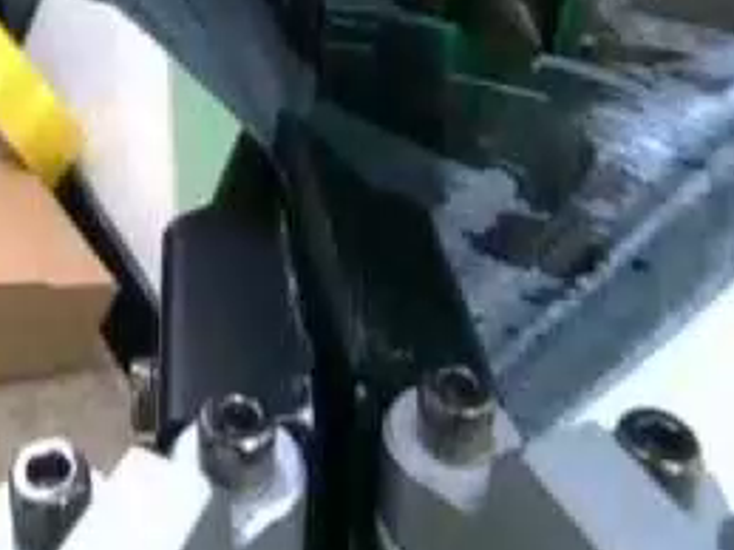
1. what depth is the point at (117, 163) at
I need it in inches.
Maybe 28.2 in.
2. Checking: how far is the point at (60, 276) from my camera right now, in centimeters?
The depth is 59.7 cm.
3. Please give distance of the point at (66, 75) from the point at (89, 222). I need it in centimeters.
Estimated: 11.2 cm.
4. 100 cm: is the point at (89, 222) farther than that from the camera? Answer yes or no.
no
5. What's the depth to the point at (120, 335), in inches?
The camera is 27.1 in from the point at (120, 335).
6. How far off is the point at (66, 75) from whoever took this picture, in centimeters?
The depth is 76.1 cm.
